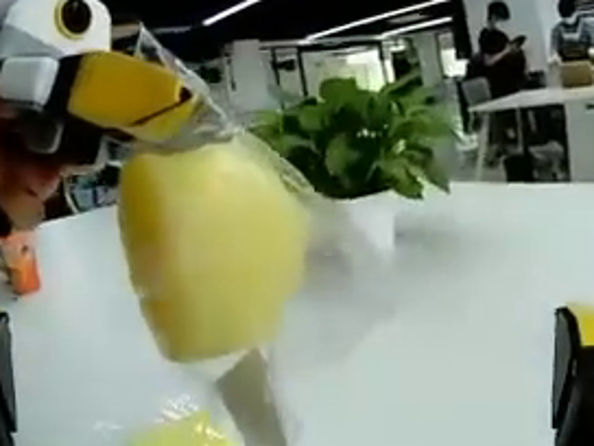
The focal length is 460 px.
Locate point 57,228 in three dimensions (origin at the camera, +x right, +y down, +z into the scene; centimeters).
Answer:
(-80.5, 5.3, 142.2)

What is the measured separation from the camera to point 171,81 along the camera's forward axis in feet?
0.494

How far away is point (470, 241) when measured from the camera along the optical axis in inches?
31.09

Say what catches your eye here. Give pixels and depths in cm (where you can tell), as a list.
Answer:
- potted green plant [372, 145]: 70.7 cm
- round pale-yellow silicone block [215, 245]: 13.0 cm
- white table [466, 353]: 48.5 cm
- clear plastic bag [287, 193]

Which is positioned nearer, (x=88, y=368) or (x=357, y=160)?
(x=88, y=368)

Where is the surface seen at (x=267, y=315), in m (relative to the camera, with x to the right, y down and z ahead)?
(-0.009, 0.028, 0.138)

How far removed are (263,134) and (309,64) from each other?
194.15 inches

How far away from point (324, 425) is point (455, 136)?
512 mm

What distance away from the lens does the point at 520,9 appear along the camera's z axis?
15.404ft

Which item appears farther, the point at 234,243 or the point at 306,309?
the point at 306,309

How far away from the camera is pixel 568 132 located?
2.679m

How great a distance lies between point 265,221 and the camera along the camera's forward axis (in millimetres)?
135

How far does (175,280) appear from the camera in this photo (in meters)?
0.132

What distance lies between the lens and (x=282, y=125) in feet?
2.439

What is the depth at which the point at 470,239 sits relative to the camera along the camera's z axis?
797 mm

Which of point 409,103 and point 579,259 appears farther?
point 409,103

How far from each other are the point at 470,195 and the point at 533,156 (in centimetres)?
295.1

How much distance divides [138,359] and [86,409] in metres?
0.124
